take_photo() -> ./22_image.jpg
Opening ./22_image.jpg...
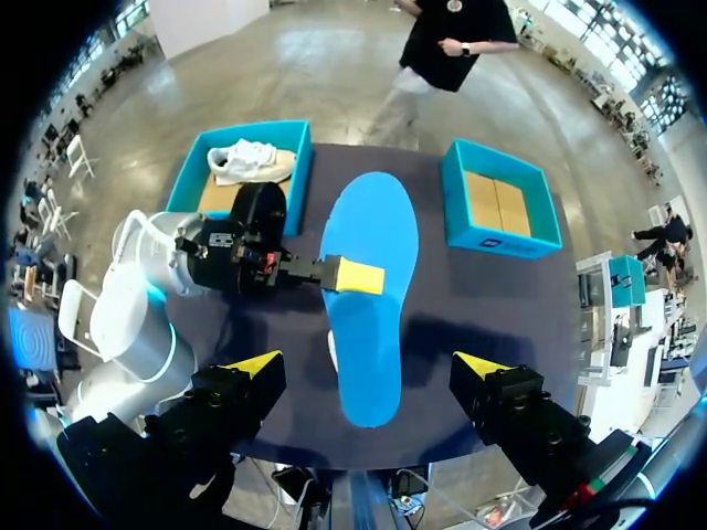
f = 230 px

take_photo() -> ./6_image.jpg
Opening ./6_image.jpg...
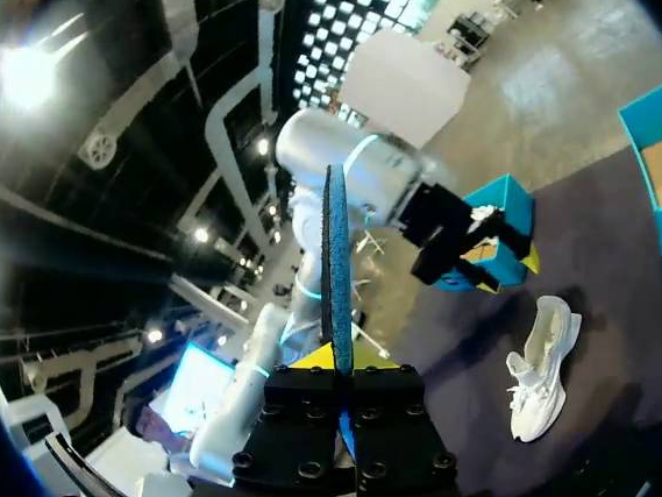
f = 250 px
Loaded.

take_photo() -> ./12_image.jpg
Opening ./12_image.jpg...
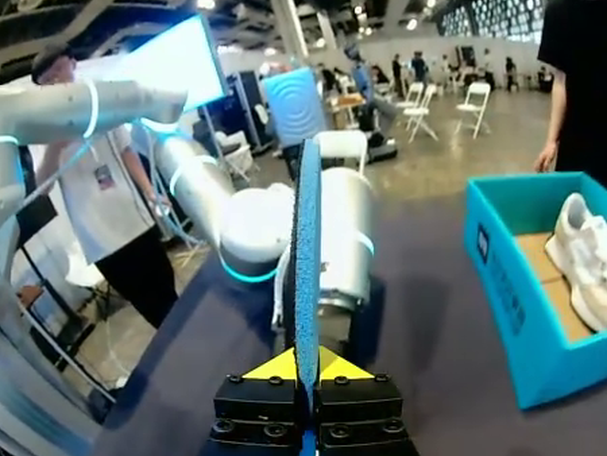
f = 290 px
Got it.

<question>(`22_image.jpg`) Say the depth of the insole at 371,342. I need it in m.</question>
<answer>0.198 m.</answer>
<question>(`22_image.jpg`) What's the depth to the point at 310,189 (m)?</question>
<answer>0.629 m.</answer>
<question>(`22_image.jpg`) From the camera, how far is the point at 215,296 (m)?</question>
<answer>0.533 m.</answer>
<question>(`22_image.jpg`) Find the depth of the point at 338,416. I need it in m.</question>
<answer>0.504 m.</answer>
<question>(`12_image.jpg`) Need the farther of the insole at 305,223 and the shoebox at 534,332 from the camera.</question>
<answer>The shoebox.</answer>
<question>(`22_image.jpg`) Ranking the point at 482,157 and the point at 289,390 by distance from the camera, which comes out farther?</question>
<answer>The point at 482,157.</answer>
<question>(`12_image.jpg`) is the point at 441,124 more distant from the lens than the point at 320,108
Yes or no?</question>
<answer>Yes.</answer>
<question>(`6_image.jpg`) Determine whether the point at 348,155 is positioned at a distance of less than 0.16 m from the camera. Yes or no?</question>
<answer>No.</answer>
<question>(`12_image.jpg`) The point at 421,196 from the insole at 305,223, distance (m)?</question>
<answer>2.503 m.</answer>
